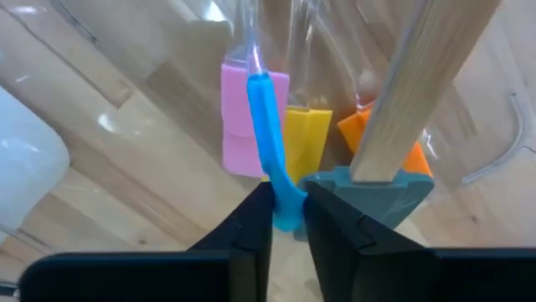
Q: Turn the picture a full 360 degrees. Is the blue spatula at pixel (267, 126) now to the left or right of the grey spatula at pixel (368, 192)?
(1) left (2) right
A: 1
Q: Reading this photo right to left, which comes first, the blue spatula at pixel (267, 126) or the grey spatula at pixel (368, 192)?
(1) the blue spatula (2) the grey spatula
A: 2
